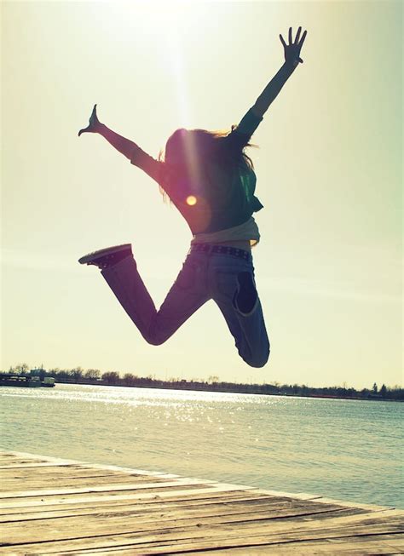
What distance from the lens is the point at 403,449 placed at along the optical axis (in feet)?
189

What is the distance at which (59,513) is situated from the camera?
22.3ft

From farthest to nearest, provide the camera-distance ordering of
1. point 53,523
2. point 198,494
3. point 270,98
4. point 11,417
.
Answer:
point 11,417, point 198,494, point 53,523, point 270,98

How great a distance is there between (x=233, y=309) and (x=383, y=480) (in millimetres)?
32673

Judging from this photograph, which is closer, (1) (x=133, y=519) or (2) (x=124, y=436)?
(1) (x=133, y=519)

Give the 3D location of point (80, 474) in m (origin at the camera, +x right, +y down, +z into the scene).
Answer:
(-1.68, 2.72, 9.55)

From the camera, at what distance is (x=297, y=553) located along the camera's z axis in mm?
5828

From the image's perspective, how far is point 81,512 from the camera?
6.97 m

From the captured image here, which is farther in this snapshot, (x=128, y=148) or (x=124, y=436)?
(x=124, y=436)

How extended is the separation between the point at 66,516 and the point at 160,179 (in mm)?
3731

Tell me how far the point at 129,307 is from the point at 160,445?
141 feet

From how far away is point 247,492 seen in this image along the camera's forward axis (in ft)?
28.9

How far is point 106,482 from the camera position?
897 centimetres

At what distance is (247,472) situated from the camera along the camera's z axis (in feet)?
106

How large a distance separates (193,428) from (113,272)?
247 feet

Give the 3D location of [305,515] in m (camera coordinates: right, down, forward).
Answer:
(1.14, 2.61, 7.59)

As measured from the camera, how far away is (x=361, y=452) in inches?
2040

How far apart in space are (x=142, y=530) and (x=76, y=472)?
3.66 metres

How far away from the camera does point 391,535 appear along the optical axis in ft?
22.7

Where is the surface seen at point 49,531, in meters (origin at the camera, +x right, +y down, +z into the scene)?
(-1.35, 2.23, 6.08)

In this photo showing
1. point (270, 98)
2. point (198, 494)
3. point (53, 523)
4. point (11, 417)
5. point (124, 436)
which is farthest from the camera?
point (11, 417)

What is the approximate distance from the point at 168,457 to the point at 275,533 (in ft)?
104
